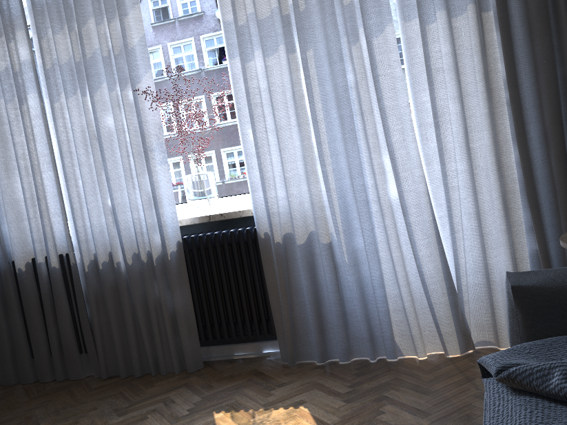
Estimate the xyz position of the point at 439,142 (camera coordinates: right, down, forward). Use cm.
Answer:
(74, -33, 286)

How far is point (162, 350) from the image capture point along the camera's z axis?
3421 mm

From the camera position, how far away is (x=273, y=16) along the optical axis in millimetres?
3047

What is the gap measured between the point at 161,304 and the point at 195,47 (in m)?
1.49

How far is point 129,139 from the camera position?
3.34m

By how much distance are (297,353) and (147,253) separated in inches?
38.6

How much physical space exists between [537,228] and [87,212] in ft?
7.70

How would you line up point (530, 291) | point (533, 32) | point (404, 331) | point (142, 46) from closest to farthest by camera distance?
point (530, 291), point (533, 32), point (404, 331), point (142, 46)

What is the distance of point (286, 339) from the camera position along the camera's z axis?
319cm

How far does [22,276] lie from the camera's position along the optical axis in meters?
3.63

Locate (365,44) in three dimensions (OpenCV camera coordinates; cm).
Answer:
(40, -82, 294)

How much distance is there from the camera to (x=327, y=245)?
10.0ft

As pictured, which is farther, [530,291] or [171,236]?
[171,236]

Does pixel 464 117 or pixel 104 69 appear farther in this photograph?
pixel 104 69

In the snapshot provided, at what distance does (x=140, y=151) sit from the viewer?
331cm

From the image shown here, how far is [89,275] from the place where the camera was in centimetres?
348

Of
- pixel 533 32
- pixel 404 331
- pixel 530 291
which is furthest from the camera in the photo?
pixel 404 331

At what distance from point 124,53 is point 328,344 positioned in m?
1.88

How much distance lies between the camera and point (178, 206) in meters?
3.72

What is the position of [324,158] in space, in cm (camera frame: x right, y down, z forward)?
(20, -27, 301)

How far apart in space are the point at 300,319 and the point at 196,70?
157 cm

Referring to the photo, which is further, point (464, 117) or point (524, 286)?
point (464, 117)

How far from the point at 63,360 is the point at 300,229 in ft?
5.55
